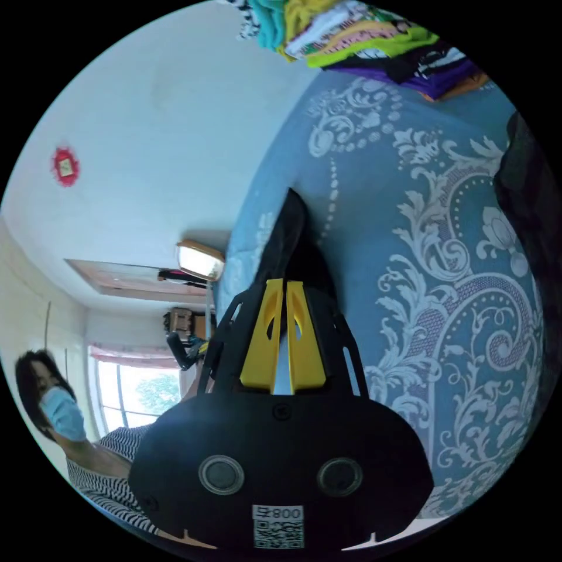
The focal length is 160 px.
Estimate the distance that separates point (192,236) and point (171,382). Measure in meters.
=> 3.844 meters
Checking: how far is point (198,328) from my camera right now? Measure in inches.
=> 104.3 inches
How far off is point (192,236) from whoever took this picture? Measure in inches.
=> 44.9 inches
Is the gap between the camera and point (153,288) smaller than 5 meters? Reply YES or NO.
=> YES
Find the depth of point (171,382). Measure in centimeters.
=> 301.0 centimeters
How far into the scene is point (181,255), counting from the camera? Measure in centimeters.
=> 123.8 centimeters
